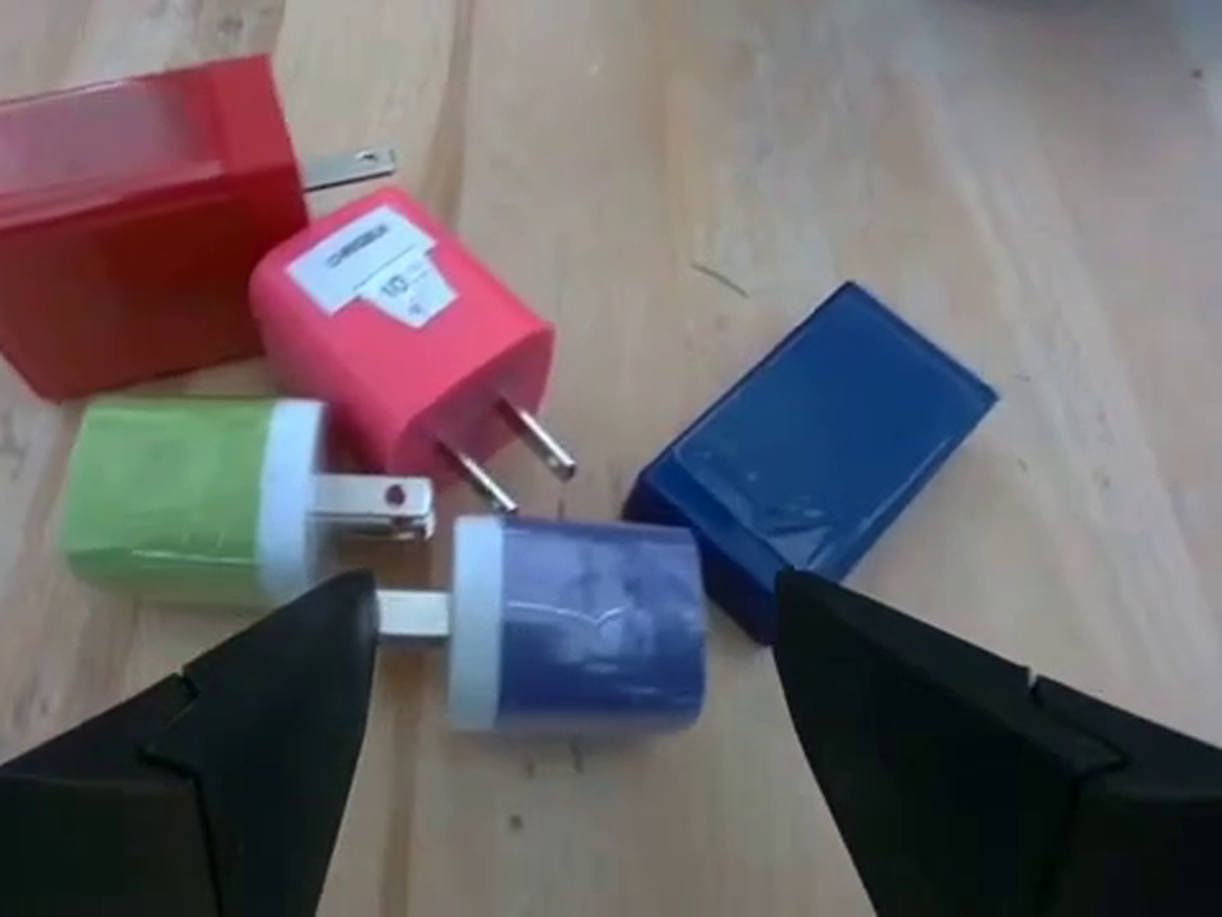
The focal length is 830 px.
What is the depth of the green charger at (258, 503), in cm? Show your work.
Physical size ~ 5.1 cm
Opposite edges: (62, 503), (434, 503)
Size in the image = 434 - 62 = 372 px
Depth = focal length * physical size / size in the image = 830 * 5.1 / 372 = 11.4 cm
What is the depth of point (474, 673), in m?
0.106
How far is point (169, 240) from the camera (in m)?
0.123
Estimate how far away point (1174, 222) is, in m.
0.189
